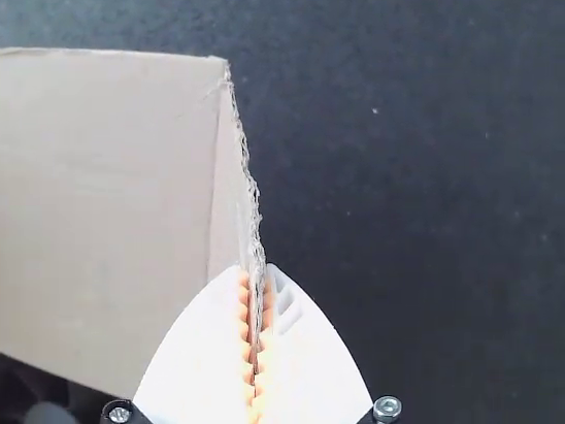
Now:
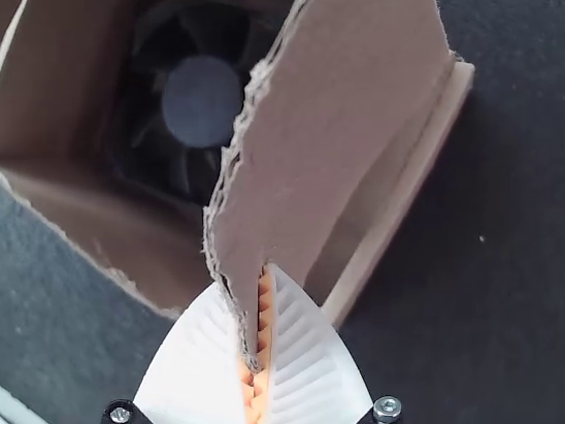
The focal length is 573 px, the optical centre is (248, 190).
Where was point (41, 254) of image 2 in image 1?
out of view
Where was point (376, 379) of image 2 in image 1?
out of view
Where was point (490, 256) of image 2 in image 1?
out of view
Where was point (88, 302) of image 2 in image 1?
out of view
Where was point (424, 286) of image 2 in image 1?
out of view
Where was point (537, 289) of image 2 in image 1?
out of view
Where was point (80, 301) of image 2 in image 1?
out of view
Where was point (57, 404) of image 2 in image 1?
out of view
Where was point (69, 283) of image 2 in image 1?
out of view
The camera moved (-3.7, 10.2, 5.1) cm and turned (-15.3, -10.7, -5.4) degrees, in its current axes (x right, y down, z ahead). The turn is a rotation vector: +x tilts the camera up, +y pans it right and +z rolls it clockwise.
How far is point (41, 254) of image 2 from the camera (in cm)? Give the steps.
Match in image 1: out of view, so can't triangulate
Depth ~ 33.8 cm
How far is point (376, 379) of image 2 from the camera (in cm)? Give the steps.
Match in image 1: out of view, so can't triangulate
Depth ~ 26.2 cm
